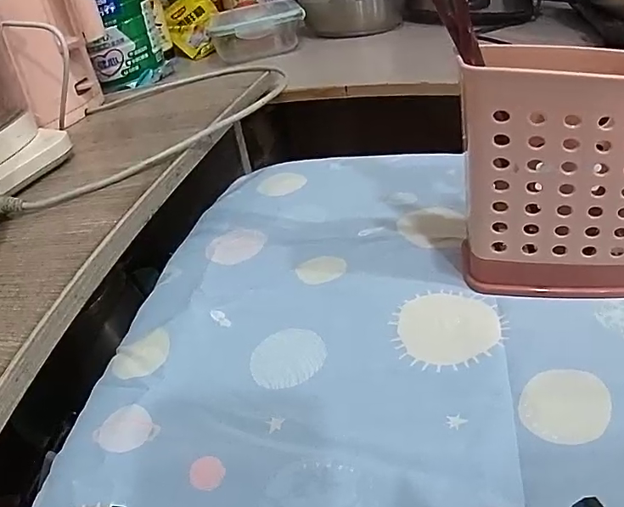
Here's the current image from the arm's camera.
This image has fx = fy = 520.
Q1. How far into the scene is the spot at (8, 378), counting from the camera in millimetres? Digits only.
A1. 242

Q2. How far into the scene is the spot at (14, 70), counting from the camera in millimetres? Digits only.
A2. 498

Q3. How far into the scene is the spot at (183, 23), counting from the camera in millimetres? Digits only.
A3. 887

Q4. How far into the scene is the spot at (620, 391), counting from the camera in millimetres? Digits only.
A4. 237

